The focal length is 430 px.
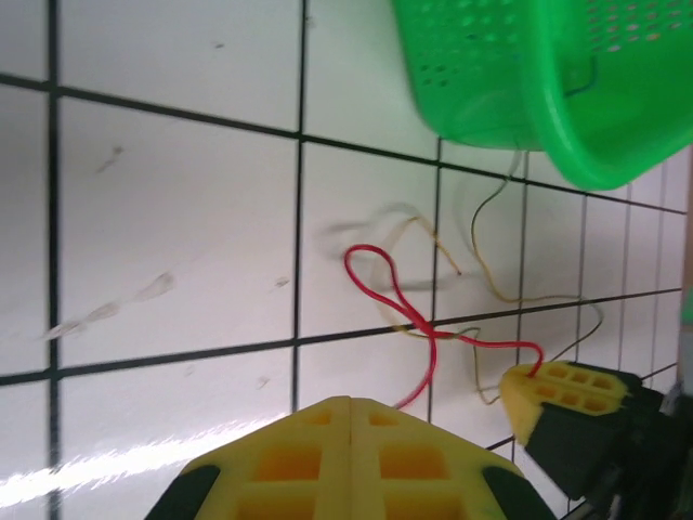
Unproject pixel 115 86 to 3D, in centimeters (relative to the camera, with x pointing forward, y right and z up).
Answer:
(15.8, -8.5, 6.6)

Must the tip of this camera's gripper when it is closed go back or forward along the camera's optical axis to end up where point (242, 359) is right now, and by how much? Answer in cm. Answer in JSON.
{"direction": "forward", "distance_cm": 10.1}

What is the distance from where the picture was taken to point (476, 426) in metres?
0.306

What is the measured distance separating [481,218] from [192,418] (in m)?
0.219

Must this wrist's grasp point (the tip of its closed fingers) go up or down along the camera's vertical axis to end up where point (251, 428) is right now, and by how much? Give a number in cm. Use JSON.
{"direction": "down", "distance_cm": 4.3}

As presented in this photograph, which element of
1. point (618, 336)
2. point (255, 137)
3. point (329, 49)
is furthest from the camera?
point (618, 336)

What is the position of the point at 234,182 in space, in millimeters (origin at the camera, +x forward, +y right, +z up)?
(188, -48, 35)

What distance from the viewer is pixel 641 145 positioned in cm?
21.9

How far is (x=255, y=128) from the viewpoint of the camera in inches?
7.57

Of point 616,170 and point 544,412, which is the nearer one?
point 616,170

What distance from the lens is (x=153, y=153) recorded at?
0.167 metres

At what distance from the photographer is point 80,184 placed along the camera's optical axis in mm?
154

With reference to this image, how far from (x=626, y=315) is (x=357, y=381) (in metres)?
0.371

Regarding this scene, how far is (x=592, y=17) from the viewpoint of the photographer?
33.3 centimetres

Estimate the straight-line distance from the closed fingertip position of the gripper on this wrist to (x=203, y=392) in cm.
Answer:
11.3

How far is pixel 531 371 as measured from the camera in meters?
0.254

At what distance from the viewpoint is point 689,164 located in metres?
0.553

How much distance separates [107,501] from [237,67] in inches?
7.25

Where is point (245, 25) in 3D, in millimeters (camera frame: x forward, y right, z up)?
(187, -44, 104)

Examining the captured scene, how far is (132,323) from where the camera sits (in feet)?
0.546

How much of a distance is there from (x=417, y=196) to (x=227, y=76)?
12.6cm

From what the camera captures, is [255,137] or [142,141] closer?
[142,141]

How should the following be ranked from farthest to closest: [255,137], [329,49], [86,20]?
[329,49]
[255,137]
[86,20]

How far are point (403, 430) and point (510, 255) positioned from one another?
272 millimetres

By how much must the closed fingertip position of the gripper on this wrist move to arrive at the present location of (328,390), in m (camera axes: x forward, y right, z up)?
(0.131, -0.010, -0.033)

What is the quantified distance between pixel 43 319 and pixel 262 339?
0.086m

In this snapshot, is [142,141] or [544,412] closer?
[142,141]
